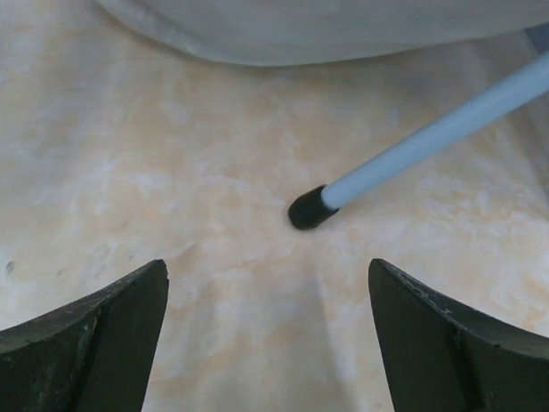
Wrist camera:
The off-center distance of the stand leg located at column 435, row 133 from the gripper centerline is 7.2 cm right.
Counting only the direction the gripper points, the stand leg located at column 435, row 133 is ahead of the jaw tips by 5.3 cm.
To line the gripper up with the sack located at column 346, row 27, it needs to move 3.8 cm right.
